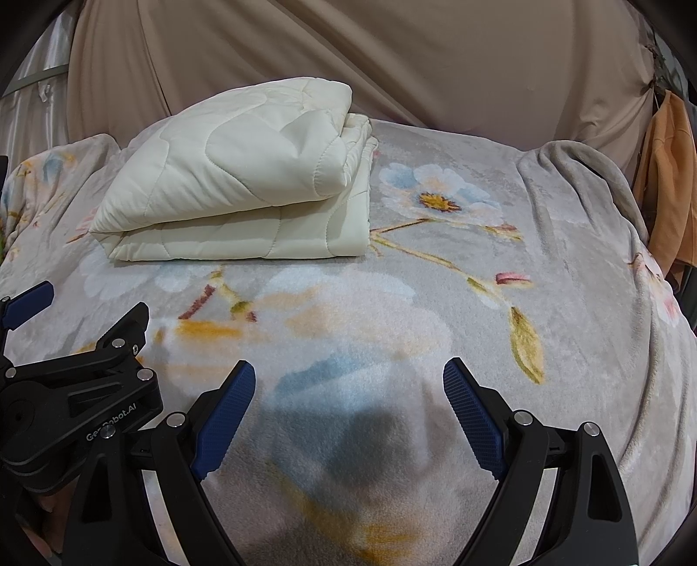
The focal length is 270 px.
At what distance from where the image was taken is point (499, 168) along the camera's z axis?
0.386 meters

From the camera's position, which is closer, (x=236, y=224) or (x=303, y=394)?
(x=303, y=394)

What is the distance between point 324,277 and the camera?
0.198 meters

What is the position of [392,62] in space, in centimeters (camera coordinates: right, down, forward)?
(8.6, -45.3, 38.4)

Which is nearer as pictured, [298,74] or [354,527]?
[354,527]

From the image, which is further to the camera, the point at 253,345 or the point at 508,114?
the point at 508,114

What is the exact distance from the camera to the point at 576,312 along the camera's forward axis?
186 millimetres

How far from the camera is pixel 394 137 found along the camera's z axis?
0.400 meters

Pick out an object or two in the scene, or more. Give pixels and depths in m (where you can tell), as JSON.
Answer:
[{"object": "orange garment", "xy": [671, 186]}, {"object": "blanket", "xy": [479, 283], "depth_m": 0.204}]

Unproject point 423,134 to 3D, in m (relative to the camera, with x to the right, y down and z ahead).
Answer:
(0.141, -0.302, 0.438)

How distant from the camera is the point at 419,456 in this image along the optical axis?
0.362ft

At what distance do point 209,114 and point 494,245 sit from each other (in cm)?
30.0

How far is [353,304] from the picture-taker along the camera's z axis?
18.0cm

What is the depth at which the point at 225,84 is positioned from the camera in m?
0.421

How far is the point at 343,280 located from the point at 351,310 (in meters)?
0.029

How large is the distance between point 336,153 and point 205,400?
143mm

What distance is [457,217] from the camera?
0.282 metres

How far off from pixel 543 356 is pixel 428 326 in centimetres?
9.1
